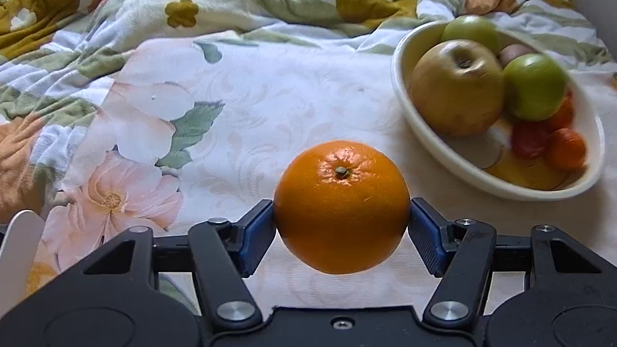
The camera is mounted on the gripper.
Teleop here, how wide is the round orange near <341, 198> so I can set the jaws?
That'd be about 5.1 cm.
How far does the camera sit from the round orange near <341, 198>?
I'd say 12.3 cm.
